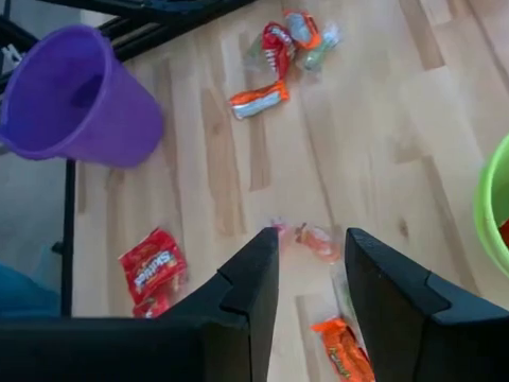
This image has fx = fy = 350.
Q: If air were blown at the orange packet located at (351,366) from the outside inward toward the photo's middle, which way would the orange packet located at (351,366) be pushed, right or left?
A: Left.
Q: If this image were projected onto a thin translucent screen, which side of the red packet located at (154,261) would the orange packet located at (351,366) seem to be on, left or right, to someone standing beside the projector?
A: Right.
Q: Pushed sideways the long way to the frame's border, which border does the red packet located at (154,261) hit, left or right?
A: Right.
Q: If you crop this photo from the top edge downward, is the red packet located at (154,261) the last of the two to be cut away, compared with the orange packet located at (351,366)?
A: No.
